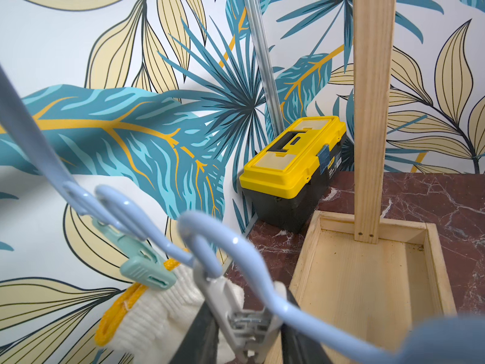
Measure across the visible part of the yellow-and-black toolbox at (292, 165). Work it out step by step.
Actual size: about 36.8 cm
Edges: (260, 218), (323, 116)
Size in pixels = sqrt((323 - 260)^2 + (218 - 116)^2) = 120 px
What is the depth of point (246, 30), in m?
0.626
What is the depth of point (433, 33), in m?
0.478
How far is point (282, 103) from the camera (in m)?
0.753
